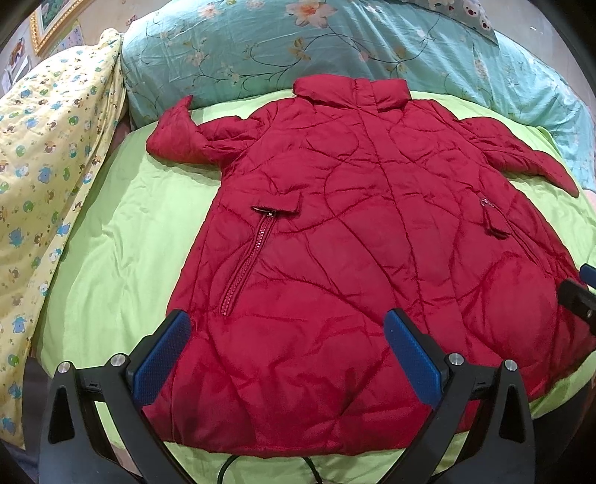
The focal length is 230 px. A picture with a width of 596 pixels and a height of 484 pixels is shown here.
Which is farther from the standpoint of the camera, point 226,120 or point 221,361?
point 226,120

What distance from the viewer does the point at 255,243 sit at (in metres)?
0.245

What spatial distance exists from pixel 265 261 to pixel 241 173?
0.540 feet

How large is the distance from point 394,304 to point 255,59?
1.939 feet

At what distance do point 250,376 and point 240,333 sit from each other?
0.037 meters

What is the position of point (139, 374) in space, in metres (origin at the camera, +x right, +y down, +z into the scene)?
(-0.051, 0.045, 0.057)

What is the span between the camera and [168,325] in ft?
0.288

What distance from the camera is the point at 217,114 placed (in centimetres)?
48.9

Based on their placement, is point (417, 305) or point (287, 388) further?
point (417, 305)

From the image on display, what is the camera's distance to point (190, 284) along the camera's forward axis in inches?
8.13

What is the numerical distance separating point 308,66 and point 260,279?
53.1 cm

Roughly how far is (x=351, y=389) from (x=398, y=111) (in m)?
0.495

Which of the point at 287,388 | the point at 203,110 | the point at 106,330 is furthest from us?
the point at 203,110

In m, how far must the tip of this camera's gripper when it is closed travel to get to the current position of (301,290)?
0.076

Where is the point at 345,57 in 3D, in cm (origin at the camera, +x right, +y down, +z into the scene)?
(14.4, -46.6, 41.5)

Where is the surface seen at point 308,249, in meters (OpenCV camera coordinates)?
(0.021, 0.005, 0.230)

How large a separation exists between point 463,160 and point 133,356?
45.3cm

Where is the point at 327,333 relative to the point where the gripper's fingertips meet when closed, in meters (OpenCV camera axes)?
(0.031, 0.034, 0.036)

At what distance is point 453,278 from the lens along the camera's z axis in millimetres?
188

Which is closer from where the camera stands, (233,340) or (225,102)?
(233,340)

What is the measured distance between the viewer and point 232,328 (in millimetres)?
175

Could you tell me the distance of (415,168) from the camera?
28.8 centimetres

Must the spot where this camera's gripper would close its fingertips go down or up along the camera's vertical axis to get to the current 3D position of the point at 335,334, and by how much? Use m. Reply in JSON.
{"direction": "down", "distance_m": 0.034}

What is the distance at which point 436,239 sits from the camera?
212 millimetres

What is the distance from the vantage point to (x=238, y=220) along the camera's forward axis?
26.3cm

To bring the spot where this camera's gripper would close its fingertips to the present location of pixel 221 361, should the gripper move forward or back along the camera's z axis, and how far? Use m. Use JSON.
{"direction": "forward", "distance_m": 0.026}

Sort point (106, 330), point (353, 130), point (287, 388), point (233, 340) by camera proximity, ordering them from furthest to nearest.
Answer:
point (353, 130) > point (106, 330) > point (233, 340) > point (287, 388)
